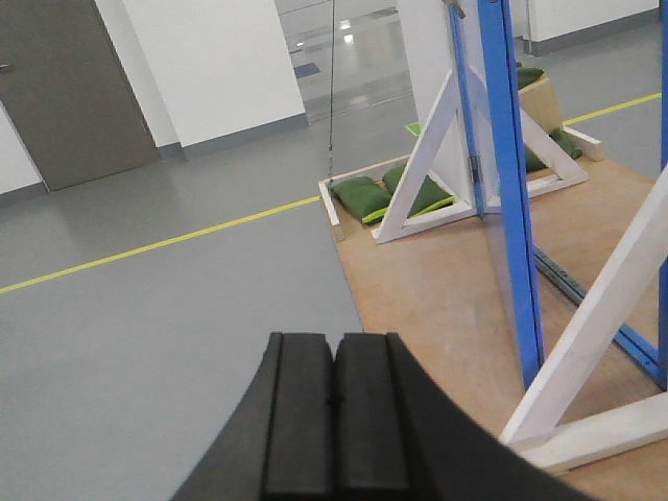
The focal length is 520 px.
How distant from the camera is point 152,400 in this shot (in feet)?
5.108

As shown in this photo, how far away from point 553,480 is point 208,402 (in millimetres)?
1528

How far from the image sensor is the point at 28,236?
3302 millimetres

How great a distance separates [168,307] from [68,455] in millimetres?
679

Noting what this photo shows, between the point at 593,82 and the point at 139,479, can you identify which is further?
the point at 593,82

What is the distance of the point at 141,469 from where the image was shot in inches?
52.20

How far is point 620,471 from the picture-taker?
3.223ft

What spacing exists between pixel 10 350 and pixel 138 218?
1.152m

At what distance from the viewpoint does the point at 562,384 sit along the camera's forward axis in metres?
0.962

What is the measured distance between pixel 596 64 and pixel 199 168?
8.895 feet

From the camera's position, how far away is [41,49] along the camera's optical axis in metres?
3.696

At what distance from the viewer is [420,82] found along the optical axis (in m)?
2.209

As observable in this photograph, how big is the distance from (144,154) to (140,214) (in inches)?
45.49

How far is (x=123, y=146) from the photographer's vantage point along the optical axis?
4044mm

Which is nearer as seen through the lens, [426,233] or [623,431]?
[623,431]

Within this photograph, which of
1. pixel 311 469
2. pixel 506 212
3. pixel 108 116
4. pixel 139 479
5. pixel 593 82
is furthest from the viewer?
pixel 108 116

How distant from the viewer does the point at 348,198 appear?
7.503 ft

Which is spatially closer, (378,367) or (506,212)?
(378,367)

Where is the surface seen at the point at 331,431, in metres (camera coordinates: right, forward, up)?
(-0.001, 0.086, -0.033)

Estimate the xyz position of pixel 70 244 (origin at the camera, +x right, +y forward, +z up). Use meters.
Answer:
(-1.527, 2.962, -0.062)

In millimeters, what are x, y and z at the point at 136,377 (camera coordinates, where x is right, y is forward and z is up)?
(-652, 1679, -467)

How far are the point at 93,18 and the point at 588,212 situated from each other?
3511 millimetres

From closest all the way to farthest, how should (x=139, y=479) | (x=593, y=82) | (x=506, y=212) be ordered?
(x=506, y=212), (x=139, y=479), (x=593, y=82)
